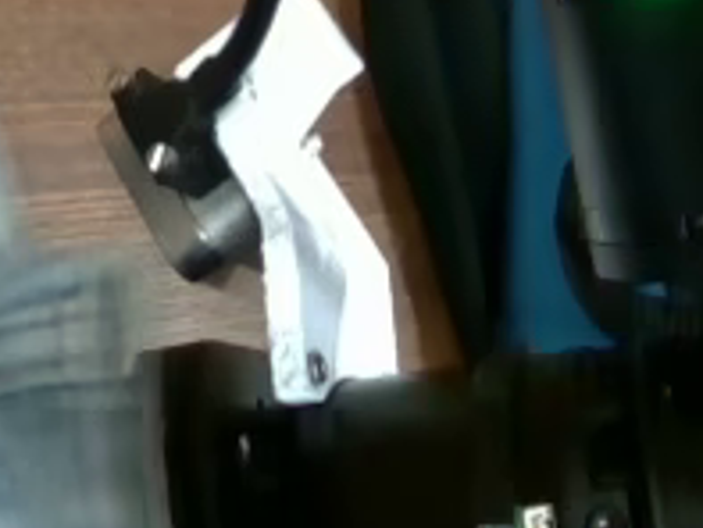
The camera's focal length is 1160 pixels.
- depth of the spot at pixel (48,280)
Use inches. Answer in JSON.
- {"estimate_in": 11.3}
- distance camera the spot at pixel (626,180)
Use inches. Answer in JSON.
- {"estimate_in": 6.5}
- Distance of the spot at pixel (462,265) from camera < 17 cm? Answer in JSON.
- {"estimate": false}
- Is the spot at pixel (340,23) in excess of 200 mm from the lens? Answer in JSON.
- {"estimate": true}
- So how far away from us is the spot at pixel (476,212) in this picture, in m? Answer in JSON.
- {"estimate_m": 0.388}
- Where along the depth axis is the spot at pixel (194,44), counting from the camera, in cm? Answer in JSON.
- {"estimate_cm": 34.2}
